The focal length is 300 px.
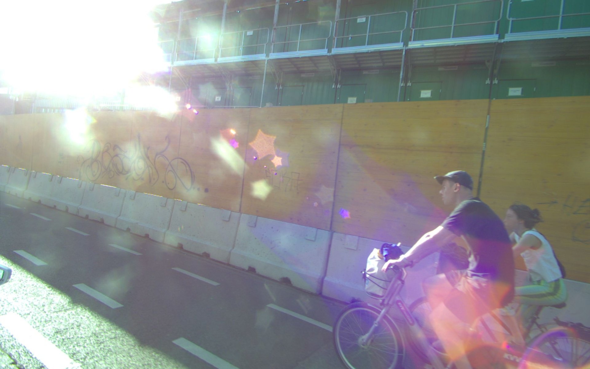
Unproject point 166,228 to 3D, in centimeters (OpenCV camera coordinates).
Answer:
(-299, 78, 697)

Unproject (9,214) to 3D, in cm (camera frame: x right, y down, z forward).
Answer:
(-744, 54, 786)

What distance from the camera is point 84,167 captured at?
9.12 meters

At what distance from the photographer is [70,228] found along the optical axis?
7.27m

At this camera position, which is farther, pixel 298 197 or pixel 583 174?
pixel 298 197

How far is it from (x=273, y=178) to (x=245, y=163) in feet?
2.52

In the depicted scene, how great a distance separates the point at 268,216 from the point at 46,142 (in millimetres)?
9722

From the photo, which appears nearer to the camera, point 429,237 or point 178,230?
point 429,237

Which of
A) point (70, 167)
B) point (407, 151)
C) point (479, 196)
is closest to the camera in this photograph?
point (479, 196)

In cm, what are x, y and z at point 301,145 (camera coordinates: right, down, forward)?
(9, -80, 532)

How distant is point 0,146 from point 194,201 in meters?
12.2

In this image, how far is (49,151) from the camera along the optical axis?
10361 mm

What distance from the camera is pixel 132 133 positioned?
793 cm

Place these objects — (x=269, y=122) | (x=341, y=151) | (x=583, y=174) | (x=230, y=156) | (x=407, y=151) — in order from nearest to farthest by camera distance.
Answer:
(x=583, y=174)
(x=407, y=151)
(x=341, y=151)
(x=269, y=122)
(x=230, y=156)

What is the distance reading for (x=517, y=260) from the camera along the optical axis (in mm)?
2031

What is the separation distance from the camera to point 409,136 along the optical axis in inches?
173

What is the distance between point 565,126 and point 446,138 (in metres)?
1.24

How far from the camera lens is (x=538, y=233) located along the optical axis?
2.74m

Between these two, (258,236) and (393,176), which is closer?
(393,176)

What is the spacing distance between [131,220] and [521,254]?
8000mm

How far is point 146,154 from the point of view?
7678mm

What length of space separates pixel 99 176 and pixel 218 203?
15.1 ft

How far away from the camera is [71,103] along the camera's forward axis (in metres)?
53.5
